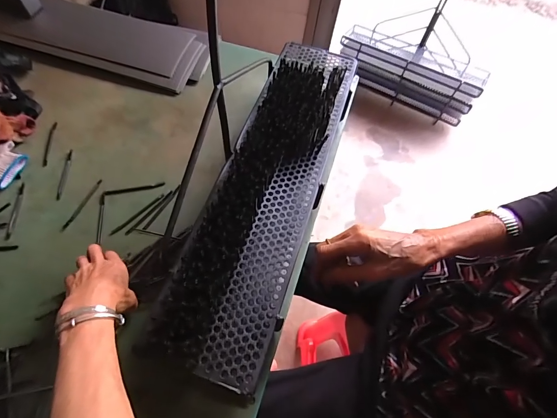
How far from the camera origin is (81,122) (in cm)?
63.5

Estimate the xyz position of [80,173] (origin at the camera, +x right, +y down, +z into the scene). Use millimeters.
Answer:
(-353, -64, 555)

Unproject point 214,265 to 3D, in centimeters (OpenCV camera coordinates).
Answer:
(-7.5, 6.6, 36.6)

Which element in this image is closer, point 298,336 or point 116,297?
point 116,297

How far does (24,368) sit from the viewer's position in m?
0.398

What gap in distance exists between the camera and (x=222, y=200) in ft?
1.340

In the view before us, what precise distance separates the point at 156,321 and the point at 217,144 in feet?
1.247

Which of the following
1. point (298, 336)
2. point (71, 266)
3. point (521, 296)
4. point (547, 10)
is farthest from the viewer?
point (547, 10)

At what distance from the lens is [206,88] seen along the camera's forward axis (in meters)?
0.684

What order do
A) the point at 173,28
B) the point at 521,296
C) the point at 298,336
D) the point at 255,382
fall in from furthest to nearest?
the point at 298,336, the point at 173,28, the point at 255,382, the point at 521,296

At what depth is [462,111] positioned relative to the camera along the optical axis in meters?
1.413

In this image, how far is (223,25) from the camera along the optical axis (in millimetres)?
2040

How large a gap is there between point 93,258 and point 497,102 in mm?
2743

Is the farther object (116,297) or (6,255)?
(6,255)

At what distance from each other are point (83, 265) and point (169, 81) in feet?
1.440

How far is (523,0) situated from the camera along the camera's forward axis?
2117 millimetres

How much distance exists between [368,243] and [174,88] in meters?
0.536

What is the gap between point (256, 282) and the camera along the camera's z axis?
0.398m

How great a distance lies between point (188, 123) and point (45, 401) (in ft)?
1.637

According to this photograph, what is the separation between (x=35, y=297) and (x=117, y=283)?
0.177m

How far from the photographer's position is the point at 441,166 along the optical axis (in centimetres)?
145.1

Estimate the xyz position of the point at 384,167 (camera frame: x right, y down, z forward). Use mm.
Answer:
(446, -174, 1400)

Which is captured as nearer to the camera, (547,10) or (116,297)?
(116,297)
